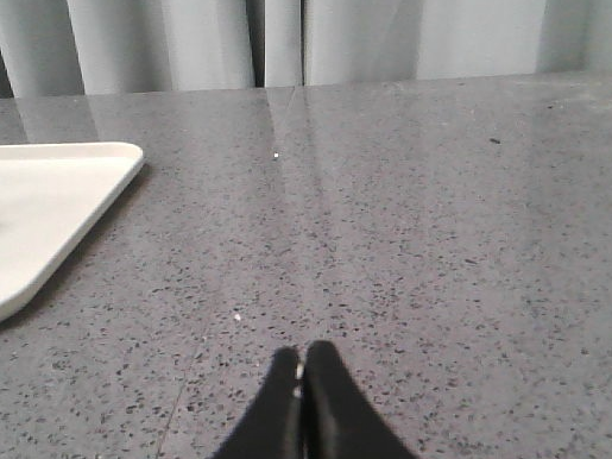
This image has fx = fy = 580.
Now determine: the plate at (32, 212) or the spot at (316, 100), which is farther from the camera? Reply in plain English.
The spot at (316, 100) lies farther out.
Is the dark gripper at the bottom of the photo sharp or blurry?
The dark gripper looks blurry.
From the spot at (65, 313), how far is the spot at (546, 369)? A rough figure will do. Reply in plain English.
Around 206mm.
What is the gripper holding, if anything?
The gripper doesn't appear to be holding anything.
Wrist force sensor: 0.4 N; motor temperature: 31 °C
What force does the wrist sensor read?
0.4 N
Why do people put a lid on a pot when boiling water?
A lid keeps heat in, so the water boils faster.
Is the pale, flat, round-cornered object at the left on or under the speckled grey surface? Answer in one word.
On
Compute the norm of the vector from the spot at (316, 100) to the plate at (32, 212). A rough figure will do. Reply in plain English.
Looks like 288mm.
